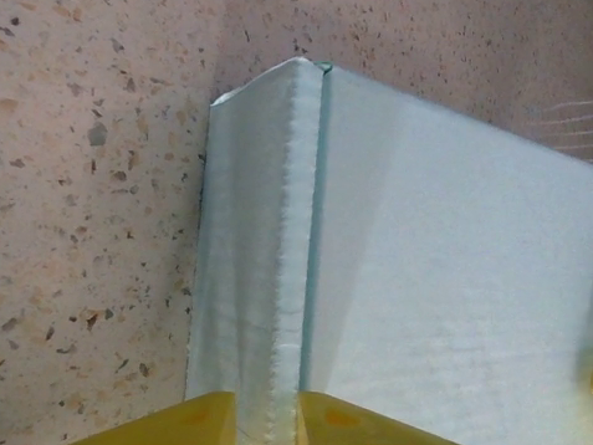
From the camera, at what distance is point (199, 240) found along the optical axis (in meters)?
0.12

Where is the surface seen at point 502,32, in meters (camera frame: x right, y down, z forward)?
(0.125, -0.115, 0.308)

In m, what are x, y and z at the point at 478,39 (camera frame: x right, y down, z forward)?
(0.099, -0.100, 0.276)

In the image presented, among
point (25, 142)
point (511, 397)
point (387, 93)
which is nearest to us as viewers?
point (25, 142)

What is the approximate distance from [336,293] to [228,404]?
32 millimetres

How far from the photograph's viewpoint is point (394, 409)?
11.3 cm

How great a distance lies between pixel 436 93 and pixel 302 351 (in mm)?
175

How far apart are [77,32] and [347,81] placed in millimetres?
56

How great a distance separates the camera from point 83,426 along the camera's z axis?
9.8 centimetres

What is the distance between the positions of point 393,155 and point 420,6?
13.8cm

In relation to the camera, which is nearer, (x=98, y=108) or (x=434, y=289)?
(x=98, y=108)

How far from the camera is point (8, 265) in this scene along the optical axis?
0.09m

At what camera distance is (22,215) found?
0.289 ft

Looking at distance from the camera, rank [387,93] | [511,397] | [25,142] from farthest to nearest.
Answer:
[511,397] > [387,93] > [25,142]

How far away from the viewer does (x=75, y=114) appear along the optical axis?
96mm

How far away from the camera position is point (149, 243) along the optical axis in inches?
4.36

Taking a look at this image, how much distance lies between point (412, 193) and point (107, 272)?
71mm

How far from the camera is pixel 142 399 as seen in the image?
109 millimetres

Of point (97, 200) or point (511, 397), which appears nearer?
point (97, 200)

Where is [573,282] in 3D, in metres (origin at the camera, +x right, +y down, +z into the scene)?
(0.092, 0.020, 0.167)

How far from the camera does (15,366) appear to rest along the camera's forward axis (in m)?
0.09

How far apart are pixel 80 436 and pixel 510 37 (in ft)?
1.08
